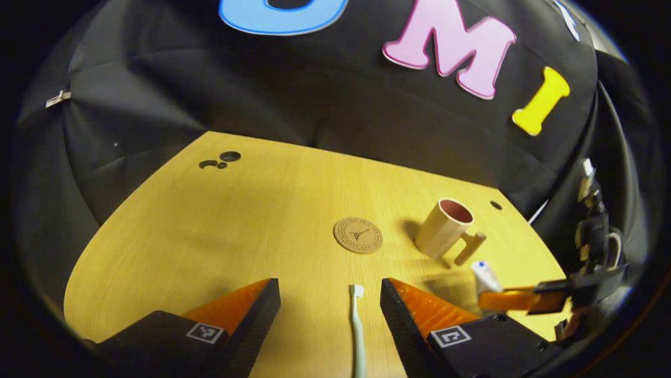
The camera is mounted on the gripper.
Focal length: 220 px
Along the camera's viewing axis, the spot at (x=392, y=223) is 43.2 cm out.
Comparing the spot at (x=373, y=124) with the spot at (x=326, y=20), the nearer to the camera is the spot at (x=326, y=20).
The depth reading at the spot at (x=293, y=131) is 59.0 cm.
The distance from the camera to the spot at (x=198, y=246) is 26.7 cm.
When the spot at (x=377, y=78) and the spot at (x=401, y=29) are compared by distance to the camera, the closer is the spot at (x=401, y=29).
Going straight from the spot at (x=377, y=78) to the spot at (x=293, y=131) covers 28.3 cm.
